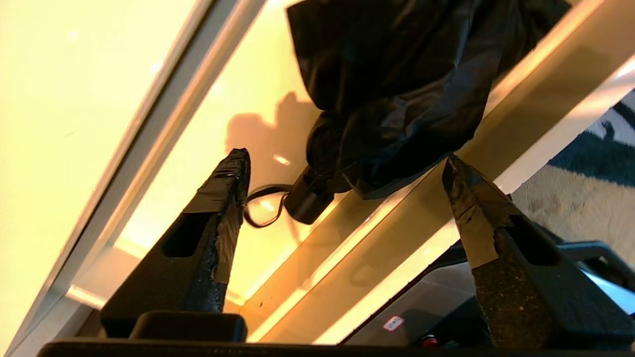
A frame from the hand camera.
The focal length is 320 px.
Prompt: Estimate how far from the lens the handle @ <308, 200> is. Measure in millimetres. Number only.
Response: 295

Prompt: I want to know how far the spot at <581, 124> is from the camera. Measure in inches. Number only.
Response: 6.9

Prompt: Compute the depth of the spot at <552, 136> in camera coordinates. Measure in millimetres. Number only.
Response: 180

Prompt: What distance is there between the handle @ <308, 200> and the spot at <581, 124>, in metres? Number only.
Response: 0.203

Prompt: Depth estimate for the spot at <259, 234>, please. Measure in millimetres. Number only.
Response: 363

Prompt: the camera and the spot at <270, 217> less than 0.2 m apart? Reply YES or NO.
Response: NO.

